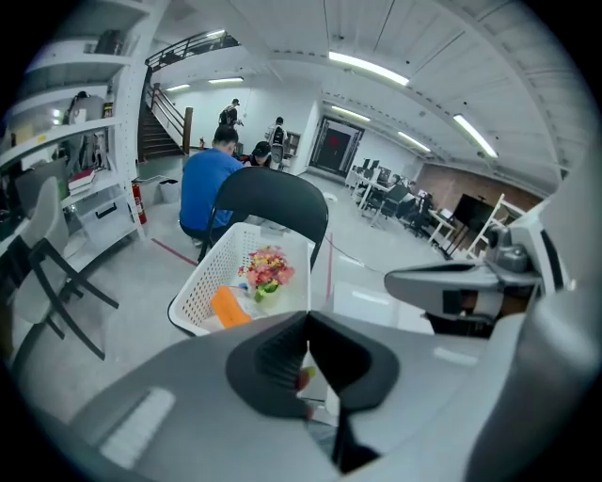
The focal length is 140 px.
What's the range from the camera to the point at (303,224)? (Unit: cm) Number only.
49.2
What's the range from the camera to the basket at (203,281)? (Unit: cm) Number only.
28.6
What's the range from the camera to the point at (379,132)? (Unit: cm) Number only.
418.6
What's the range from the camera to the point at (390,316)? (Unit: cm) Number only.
52.4
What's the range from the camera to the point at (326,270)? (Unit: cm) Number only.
130.1
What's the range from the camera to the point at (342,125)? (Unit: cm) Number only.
458.8
